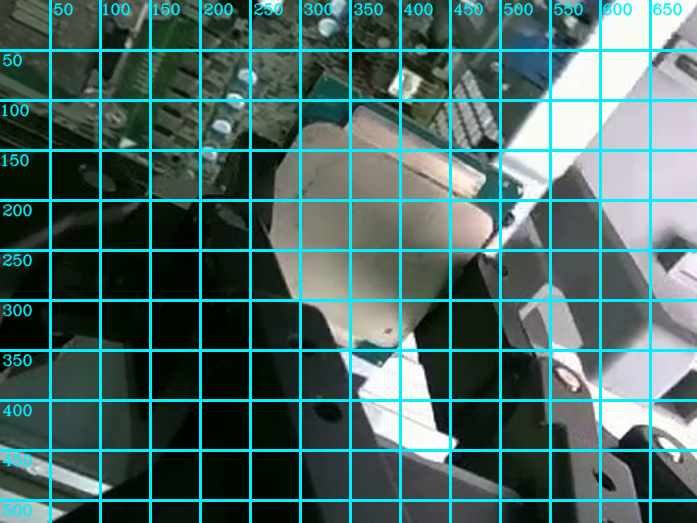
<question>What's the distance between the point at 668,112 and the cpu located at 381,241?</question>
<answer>Approx. 25.6 centimetres.</answer>
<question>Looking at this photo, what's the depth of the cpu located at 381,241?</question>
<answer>Approx. 14.8 centimetres.</answer>
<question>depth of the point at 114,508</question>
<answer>Approx. 6.7 centimetres.</answer>
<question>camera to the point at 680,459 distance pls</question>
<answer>Approx. 11.7 centimetres.</answer>
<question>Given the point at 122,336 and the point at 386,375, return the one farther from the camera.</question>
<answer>The point at 386,375.</answer>
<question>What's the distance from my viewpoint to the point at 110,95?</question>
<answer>Approx. 32.6 centimetres.</answer>
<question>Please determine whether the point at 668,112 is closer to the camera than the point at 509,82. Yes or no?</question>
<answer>No.</answer>
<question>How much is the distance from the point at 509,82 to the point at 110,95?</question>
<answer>Approx. 19.1 centimetres.</answer>
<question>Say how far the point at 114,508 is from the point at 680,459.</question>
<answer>Approx. 8.9 centimetres.</answer>
